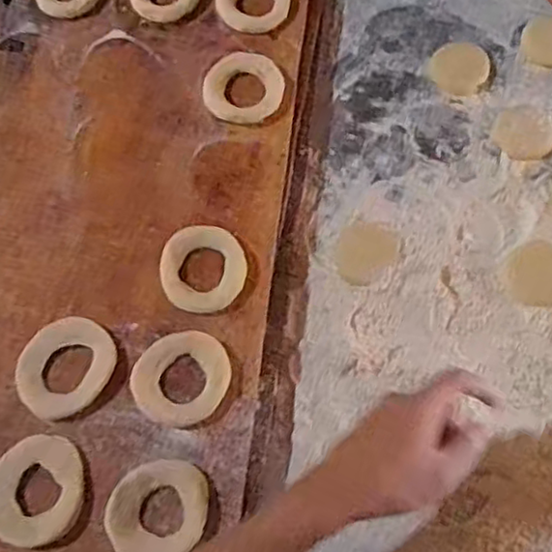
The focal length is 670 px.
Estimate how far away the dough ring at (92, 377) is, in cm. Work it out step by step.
Opposite edges: (65, 317), (65, 419)
Actual size ≈ 8.6 cm
Apparent size = 419 - 317 = 102 px
Depth = focal length * actual size / apparent size = 670 * 8.6 / 102 = 56.5 cm
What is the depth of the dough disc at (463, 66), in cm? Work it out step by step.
Opposite edges: (427, 69), (491, 69)
Actual size ≈ 6.8 cm
Apparent size = 491 - 427 = 64 px
Depth = focal length * actual size / apparent size = 670 * 6.8 / 64 = 71.2 cm
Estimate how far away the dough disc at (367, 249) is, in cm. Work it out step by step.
Opposite edges: (334, 253), (399, 253)
Actual size ≈ 6.2 cm
Apparent size = 399 - 334 = 65 px
Depth = focal length * actual size / apparent size = 670 * 6.2 / 65 = 63.9 cm
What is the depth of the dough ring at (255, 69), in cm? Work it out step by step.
Opposite edges: (201, 88), (285, 88)
Actual size ≈ 8.2 cm
Apparent size = 285 - 201 = 84 px
Depth = focal length * actual size / apparent size = 670 * 8.2 / 84 = 65.4 cm
